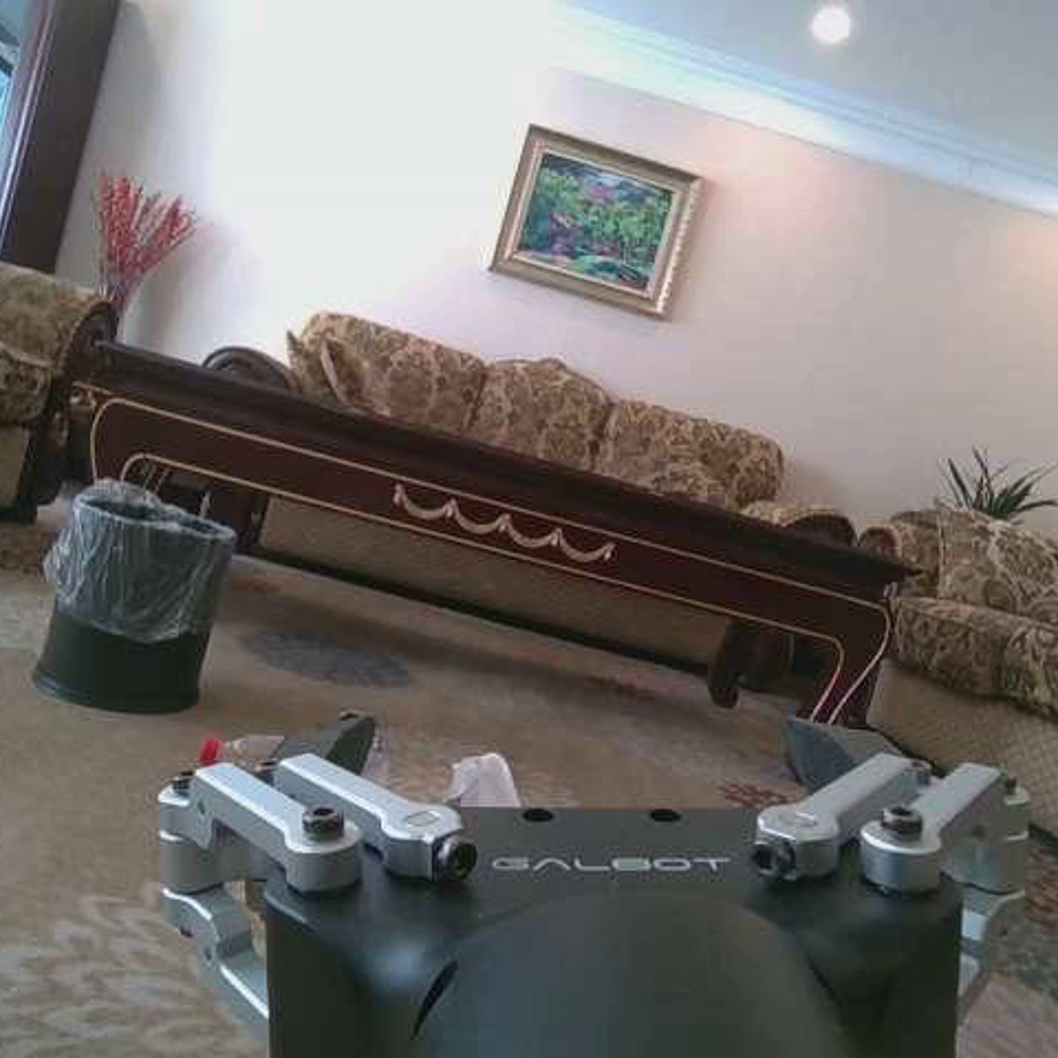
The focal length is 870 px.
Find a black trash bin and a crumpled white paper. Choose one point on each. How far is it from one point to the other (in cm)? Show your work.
Black trash bin: at (133, 598), depth ≈ 114.6 cm
Crumpled white paper: at (486, 781), depth ≈ 113.8 cm
Gap in the image plane ≈ 52.8 cm
Depth gap = 114.6 - 113.8 = 0.8 cm
Distance = sqrt(gap in the image plane^2 + depth gap^2) = sqrt(52.8^2 + 0.8^2) = 52.8 cm
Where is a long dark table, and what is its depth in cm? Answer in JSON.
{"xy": [508, 472], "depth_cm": 170.2}
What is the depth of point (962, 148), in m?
3.790
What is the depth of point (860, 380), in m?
3.824
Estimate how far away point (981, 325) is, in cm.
384.1
